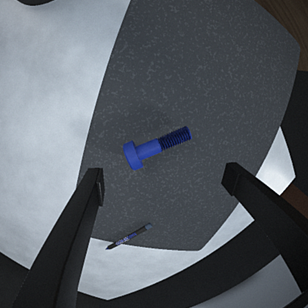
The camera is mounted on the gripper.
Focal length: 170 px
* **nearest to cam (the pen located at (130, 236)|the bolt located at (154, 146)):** The bolt.
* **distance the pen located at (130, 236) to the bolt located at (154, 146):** 6 inches.
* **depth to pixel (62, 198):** 8 inches.
